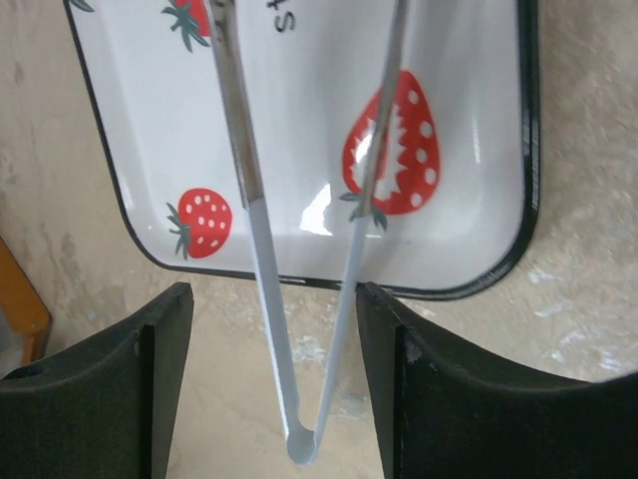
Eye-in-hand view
Measured at the fingertips, my distance to the white strawberry-patterned tray at x=457, y=185 is 0.086 m.
